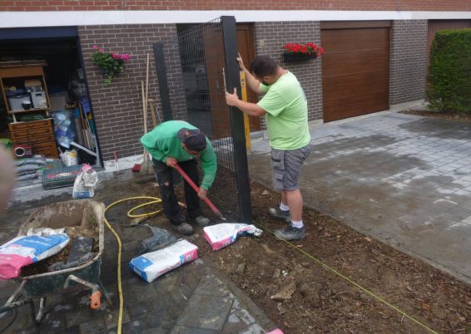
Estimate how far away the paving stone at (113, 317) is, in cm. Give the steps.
Opposite edges: (104, 318), (130, 318)
Actual span ≈ 19.6 cm
Span in pixels = 130 - 104 = 26 px
Focal length ≈ 360 px
Depth = focal length × actual span / span in pixels = 360 × 19.6 / 26 = 271.4 cm
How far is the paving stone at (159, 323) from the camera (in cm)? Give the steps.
Opposite edges: (142, 330), (171, 330)
Actual span ≈ 21.0 cm
Span in pixels = 171 - 142 = 29 px
Depth = focal length × actual span / span in pixels = 360 × 21.0 / 29 = 260.7 cm
